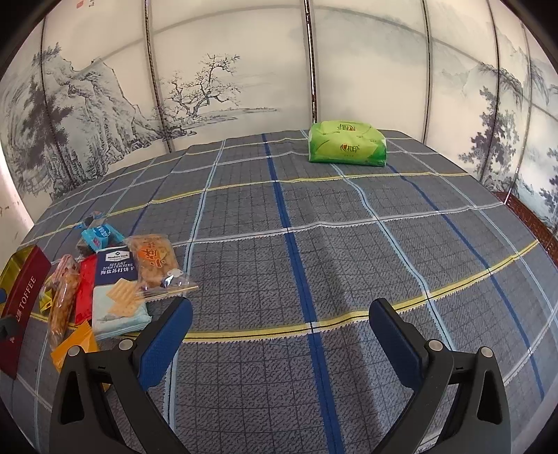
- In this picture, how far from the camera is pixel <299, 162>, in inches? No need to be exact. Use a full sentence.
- Looking through the camera, pixel <299, 162> is about 14 in away.
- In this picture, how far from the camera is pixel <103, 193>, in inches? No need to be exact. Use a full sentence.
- Looking through the camera, pixel <103, 193> is about 15 in away.
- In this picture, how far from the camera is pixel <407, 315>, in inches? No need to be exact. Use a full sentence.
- Looking through the camera, pixel <407, 315> is about 5 in away.
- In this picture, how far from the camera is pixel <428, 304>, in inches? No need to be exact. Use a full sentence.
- Looking through the camera, pixel <428, 304> is about 5 in away.
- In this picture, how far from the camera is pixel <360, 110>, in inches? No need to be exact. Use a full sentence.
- Looking through the camera, pixel <360, 110> is about 24 in away.
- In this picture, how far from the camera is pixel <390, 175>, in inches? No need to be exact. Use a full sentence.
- Looking through the camera, pixel <390, 175> is about 12 in away.
